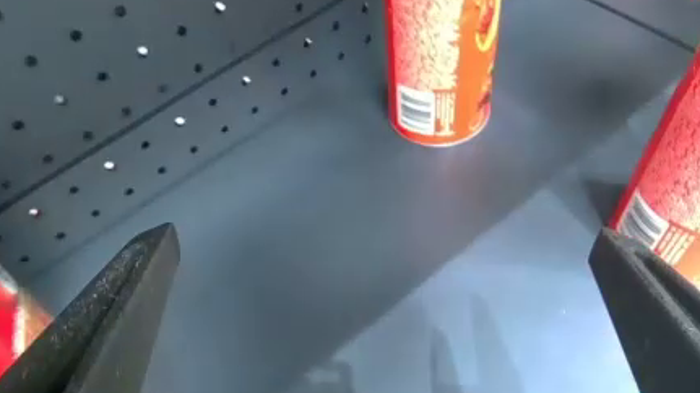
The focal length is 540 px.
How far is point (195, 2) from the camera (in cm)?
28.7
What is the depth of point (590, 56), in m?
0.368
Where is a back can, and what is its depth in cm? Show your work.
Pixel: (437, 57)
Opposite edges: (388, 60), (494, 60)
Size in the image = 494 - 388 = 106 px
Physical size ≈ 5.7 cm
Depth = focal length * physical size / size in the image = 540 * 5.7 / 106 = 29.0 cm
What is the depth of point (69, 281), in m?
0.323
